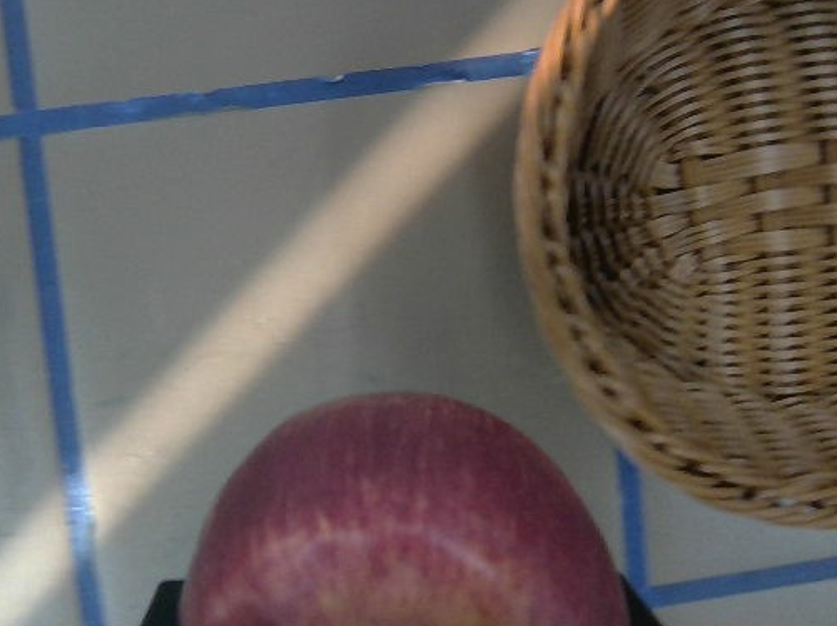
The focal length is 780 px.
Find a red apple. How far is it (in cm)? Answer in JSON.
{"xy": [401, 570], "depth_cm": 10.7}
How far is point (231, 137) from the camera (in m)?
0.321
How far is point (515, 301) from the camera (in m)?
0.332
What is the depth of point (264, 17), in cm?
31.8
